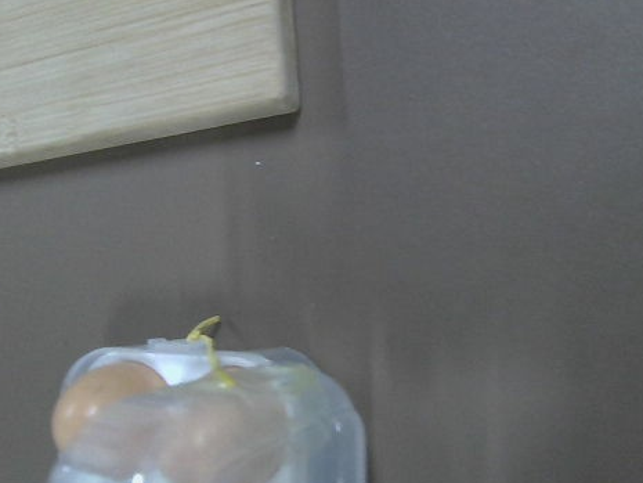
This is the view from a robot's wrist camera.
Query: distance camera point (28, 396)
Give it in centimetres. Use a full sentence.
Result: In camera coordinates, point (28, 396) has a depth of 31.7 cm.
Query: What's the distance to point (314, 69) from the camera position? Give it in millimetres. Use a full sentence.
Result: Point (314, 69) lies at roughly 263 mm from the camera.
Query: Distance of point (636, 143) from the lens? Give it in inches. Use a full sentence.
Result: The camera is separated from point (636, 143) by 8.4 in.
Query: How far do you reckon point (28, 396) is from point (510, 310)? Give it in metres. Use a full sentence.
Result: As the crow flies, point (28, 396) to point (510, 310) is 0.233 m.
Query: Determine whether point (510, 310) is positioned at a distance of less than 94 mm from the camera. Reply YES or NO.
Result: NO.
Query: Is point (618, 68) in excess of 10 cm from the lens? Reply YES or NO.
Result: YES.
